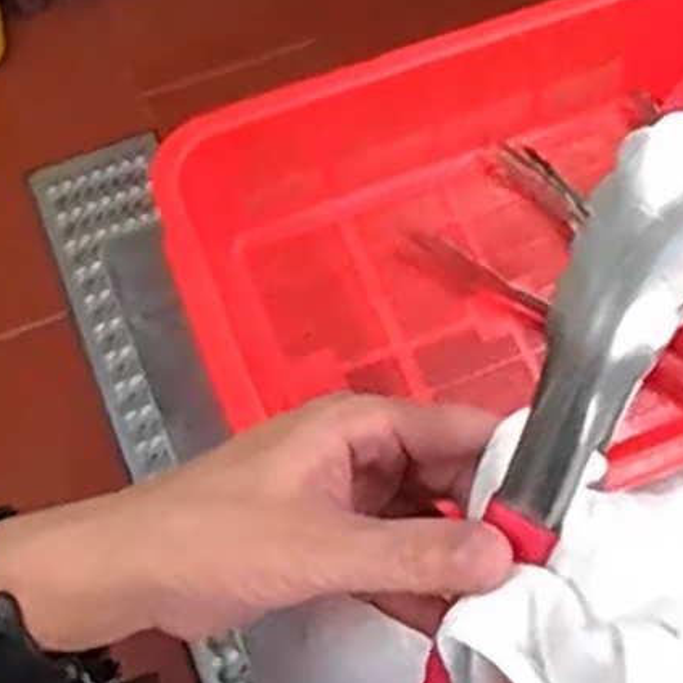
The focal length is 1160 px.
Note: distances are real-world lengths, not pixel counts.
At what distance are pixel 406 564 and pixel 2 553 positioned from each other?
5.31 inches

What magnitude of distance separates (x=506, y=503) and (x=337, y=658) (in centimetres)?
40.4

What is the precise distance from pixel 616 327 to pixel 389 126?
50.1cm

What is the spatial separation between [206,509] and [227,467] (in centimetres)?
1.7

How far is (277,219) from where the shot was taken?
2.632 feet

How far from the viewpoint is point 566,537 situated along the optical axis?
339 mm

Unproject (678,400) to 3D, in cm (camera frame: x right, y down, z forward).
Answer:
(22.1, 3.8, 75.5)

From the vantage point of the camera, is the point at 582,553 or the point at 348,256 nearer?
the point at 582,553

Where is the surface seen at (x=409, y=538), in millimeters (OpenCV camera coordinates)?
(21, 59, 349)

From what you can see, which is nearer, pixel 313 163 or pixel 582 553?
pixel 582 553

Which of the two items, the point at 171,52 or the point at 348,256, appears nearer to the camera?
the point at 348,256

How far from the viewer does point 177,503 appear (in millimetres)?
365

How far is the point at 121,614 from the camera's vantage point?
1.258 feet

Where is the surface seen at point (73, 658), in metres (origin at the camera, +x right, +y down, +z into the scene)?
(-0.094, 0.111, 0.413)

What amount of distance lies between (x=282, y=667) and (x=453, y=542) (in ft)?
1.36

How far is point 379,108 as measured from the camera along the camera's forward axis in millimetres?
778

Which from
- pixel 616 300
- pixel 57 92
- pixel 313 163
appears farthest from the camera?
pixel 57 92

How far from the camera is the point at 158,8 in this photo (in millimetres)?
1880

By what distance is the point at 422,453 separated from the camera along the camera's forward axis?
1.289 feet

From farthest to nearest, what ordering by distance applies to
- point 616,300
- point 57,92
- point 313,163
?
1. point 57,92
2. point 313,163
3. point 616,300

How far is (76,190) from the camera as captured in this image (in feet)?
5.51

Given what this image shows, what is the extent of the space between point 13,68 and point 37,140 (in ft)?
0.42

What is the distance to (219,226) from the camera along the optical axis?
780 mm
